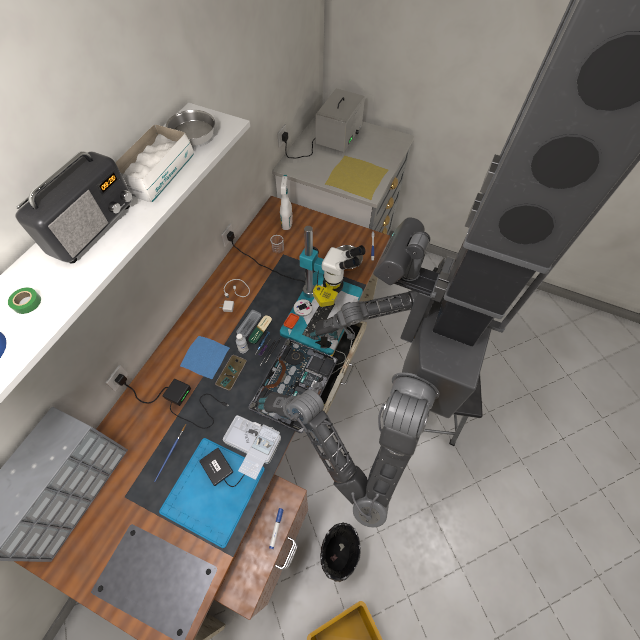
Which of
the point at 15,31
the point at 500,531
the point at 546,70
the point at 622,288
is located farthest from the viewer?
the point at 622,288

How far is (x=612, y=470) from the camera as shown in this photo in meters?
2.26

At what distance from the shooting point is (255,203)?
213.5 centimetres

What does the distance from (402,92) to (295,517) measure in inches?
85.29

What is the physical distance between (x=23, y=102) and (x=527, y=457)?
102.87 inches

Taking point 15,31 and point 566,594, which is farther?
point 566,594

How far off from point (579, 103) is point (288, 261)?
62.56 inches

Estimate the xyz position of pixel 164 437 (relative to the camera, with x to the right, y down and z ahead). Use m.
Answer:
(-0.596, 0.451, 1.561)

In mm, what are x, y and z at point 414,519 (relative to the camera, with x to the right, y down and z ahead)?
(491, 1037, 2115)

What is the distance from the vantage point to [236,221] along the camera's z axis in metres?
2.02

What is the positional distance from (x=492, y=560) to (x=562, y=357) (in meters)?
1.32

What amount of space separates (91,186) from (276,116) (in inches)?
50.40

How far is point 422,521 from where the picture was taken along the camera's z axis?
2.11 metres

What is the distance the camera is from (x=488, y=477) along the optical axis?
87.74 inches

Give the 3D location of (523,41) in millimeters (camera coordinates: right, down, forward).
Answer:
(907, -1242, 1814)

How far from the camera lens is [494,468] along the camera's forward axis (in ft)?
7.39

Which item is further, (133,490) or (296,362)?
(296,362)

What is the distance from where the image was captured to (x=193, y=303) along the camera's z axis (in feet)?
6.18

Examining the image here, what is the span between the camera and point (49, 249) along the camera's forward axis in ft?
3.15

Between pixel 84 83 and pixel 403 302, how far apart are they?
3.916ft

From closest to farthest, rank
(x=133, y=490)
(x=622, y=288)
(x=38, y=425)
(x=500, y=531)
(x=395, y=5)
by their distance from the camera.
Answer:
1. (x=38, y=425)
2. (x=133, y=490)
3. (x=395, y=5)
4. (x=500, y=531)
5. (x=622, y=288)

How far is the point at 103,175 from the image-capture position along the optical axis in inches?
38.97

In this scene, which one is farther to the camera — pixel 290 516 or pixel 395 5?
pixel 395 5
